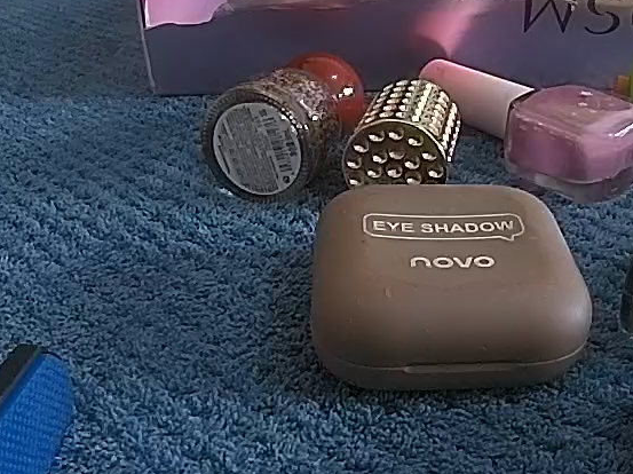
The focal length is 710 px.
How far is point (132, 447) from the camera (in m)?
0.10
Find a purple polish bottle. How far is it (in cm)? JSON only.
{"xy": [577, 140], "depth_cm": 17.3}
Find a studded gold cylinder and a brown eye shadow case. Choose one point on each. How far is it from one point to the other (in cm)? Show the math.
Studded gold cylinder: pixel (401, 136), depth ≈ 16.3 cm
Brown eye shadow case: pixel (448, 301), depth ≈ 11.2 cm
Offset across the image ≈ 2.8 cm
Depth offset = 16.3 − 11.2 = 5.1 cm
Total distance = √(offset across the image² + depth offset²) = √(2.8² + 5.1²) = 5.8 cm
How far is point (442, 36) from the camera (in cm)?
22.8
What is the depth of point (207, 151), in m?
0.18
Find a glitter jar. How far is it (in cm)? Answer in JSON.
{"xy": [268, 136], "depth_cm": 17.0}
